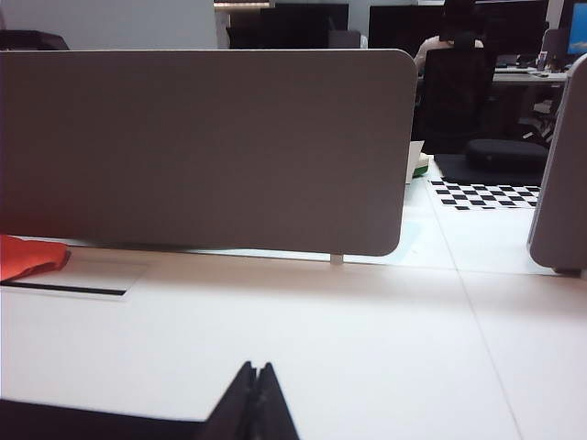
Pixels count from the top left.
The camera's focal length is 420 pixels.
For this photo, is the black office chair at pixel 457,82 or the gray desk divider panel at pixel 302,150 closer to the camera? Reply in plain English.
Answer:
The gray desk divider panel is nearer.
